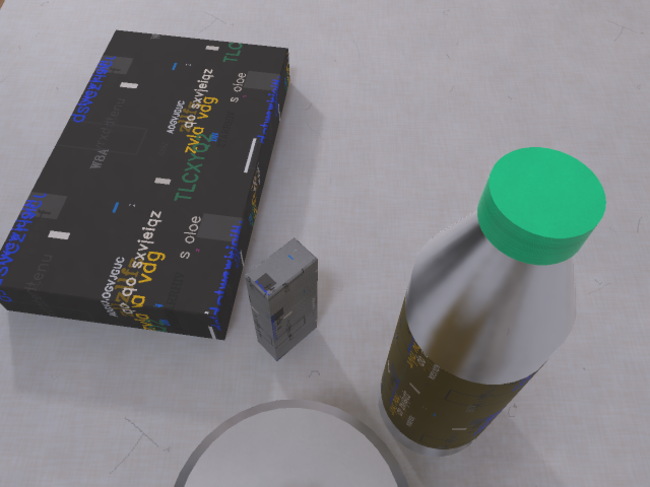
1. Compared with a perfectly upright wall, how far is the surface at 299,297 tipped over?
0 degrees
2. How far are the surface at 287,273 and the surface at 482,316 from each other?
10 cm
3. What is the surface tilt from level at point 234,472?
0 degrees
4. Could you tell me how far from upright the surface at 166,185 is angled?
90 degrees
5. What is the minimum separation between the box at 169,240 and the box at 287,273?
2 cm
